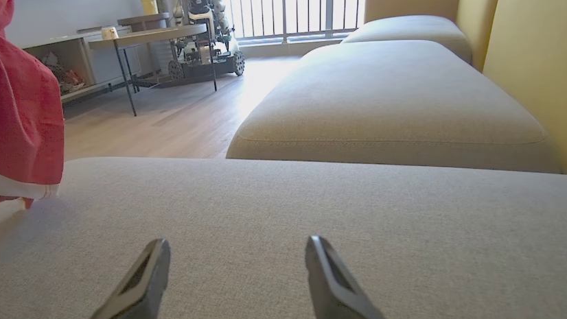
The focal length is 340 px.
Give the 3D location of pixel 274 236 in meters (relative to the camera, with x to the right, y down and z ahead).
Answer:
(-0.007, 0.063, 0.277)

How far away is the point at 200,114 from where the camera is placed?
214.2 centimetres

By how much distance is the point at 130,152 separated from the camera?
163.0 cm

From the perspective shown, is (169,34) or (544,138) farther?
(169,34)

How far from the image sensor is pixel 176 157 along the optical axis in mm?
1551

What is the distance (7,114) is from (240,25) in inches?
170.26

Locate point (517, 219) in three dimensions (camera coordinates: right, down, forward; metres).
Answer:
(0.184, 0.049, 0.288)

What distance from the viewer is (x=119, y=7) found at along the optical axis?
3.19m

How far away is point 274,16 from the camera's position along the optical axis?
4166mm

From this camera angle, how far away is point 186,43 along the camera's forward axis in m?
3.21

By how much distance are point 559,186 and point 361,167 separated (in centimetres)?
18.0

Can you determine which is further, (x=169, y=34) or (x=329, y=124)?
(x=169, y=34)

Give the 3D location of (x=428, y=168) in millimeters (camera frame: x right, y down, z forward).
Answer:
(159, 12, 406)

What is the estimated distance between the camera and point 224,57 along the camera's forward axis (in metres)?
3.12

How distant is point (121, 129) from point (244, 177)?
183.1 cm

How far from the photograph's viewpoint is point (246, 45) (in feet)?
13.64

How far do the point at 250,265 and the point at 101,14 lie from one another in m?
3.43

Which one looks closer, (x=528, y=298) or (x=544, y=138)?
(x=528, y=298)

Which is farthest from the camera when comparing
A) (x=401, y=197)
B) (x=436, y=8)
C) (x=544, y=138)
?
(x=436, y=8)

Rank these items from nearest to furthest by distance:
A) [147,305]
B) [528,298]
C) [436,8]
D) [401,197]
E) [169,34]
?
[147,305] → [528,298] → [401,197] → [169,34] → [436,8]

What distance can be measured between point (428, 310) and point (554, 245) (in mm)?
121

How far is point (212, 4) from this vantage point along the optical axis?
297.8 centimetres

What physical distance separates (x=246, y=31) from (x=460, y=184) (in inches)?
169.24
